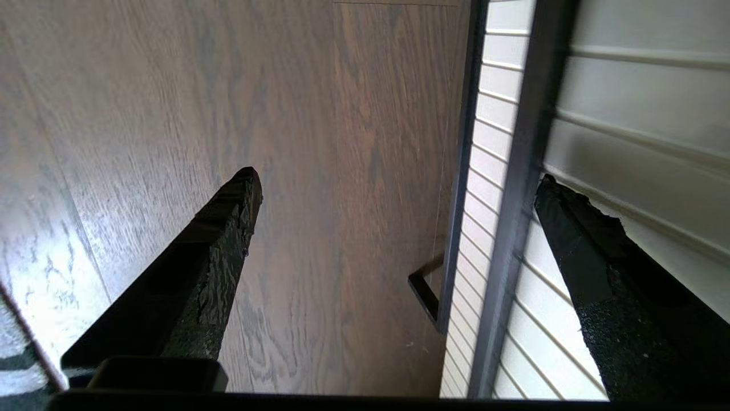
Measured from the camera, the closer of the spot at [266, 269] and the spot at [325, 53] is the spot at [325, 53].
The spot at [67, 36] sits 298 mm from the camera.
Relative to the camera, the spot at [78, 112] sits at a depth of 322 mm.
